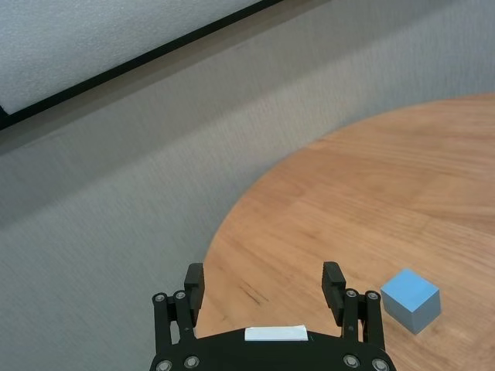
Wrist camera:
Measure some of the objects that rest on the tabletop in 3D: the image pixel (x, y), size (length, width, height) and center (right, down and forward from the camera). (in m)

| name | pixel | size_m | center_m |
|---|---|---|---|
| blue cube | [414, 301] | [0.033, 0.030, 0.031] | [0.131, 0.095, 0.241] |

